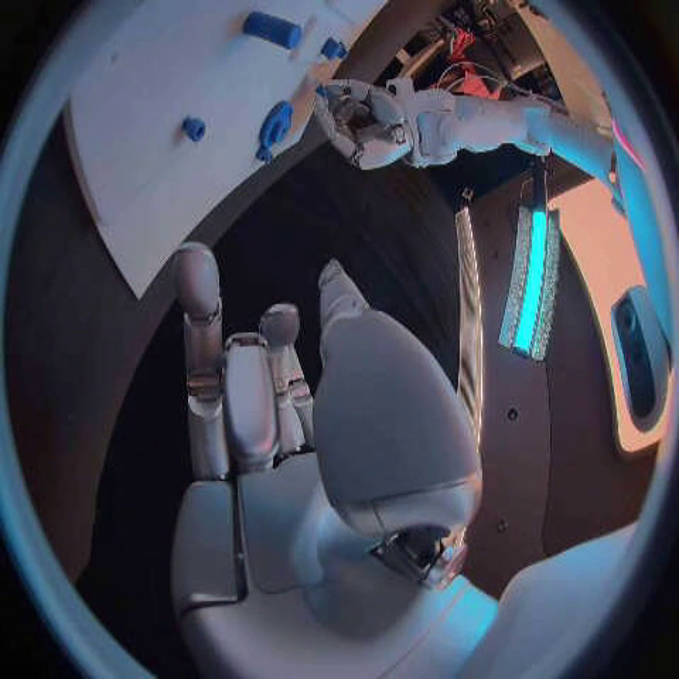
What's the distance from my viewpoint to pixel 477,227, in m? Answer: roughly 1.86 metres
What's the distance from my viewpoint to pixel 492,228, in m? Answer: roughly 1.67 metres
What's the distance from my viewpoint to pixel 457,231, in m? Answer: roughly 2.09 metres
